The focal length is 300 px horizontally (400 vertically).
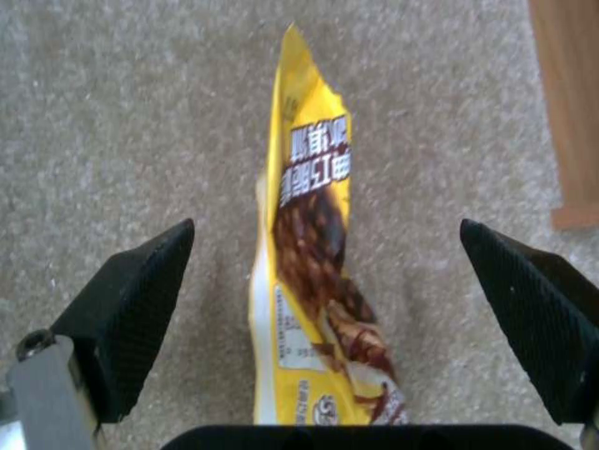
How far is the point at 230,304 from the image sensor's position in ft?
0.520

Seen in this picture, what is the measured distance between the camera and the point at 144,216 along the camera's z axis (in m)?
0.151

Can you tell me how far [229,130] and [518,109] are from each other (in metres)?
0.212

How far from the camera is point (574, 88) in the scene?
217 mm

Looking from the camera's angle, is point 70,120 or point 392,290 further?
point 392,290

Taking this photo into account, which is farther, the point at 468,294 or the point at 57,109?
the point at 468,294

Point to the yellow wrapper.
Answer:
(312, 262)

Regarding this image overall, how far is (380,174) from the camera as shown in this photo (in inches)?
7.44

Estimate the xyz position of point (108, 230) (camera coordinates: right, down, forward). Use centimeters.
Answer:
(-9.3, 0.2, 14.6)

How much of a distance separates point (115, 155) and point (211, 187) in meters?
0.048

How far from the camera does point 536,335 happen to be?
0.083m

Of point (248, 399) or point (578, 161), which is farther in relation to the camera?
point (578, 161)

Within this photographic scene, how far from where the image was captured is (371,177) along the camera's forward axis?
7.36 inches

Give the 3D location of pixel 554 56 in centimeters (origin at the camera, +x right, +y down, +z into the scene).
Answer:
(19.1, -9.4, 22.7)

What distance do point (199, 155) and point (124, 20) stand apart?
0.212 feet

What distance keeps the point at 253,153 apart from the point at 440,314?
0.450 ft

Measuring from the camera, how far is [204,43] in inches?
6.58

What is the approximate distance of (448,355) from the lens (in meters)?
0.191
